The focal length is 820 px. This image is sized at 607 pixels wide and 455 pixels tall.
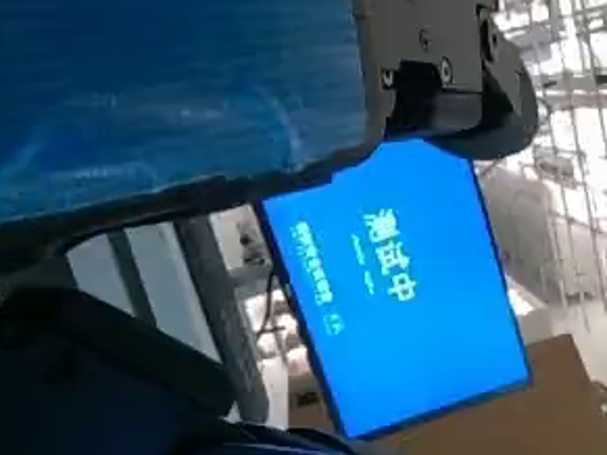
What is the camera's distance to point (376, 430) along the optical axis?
1.336 meters

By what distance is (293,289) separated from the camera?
1329 mm

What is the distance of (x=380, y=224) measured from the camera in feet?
4.456

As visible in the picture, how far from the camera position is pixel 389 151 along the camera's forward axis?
4.452ft

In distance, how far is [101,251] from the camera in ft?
3.635

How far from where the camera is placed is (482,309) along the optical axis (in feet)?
4.527

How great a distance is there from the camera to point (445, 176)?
1372 mm

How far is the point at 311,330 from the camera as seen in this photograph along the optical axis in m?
1.328

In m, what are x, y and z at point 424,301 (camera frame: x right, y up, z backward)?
(0.205, -0.126, -1.366)

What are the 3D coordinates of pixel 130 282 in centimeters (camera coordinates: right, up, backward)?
(-22.8, -7.7, -111.9)

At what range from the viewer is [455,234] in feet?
4.515
